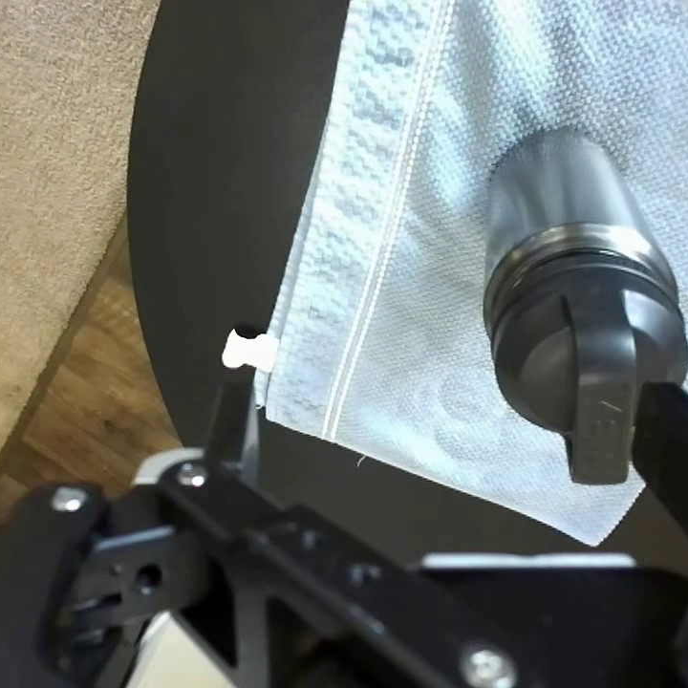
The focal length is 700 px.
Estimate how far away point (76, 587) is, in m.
0.09
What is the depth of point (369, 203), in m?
0.52
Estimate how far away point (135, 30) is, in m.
1.28
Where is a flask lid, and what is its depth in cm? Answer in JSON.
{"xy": [595, 354], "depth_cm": 24.2}
